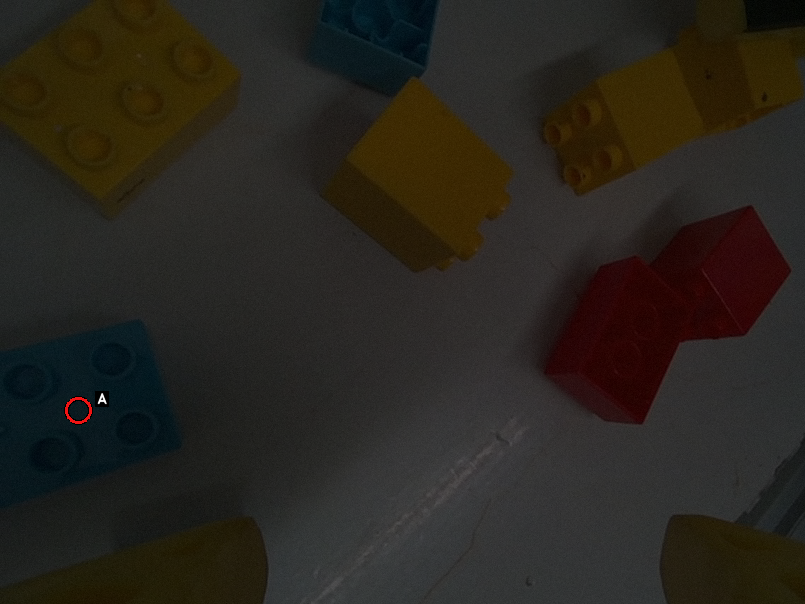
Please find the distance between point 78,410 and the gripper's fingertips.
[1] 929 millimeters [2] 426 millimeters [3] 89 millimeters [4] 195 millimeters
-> 3
